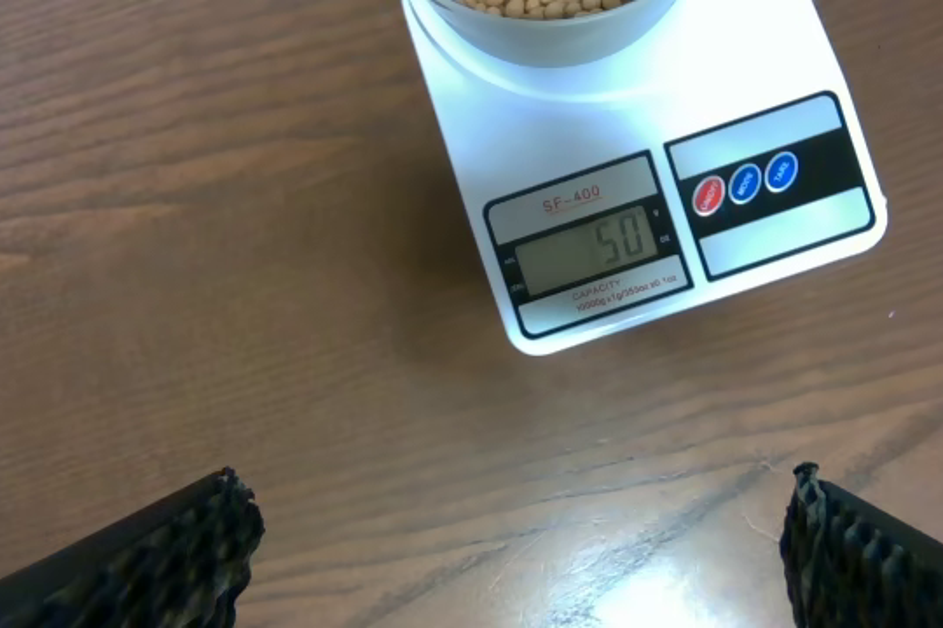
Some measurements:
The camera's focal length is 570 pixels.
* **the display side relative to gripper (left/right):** right
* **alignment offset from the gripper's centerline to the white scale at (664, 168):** 0.054 m right, 0.028 m up
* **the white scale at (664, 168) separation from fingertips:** 0.159 m
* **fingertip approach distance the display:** 0.135 m
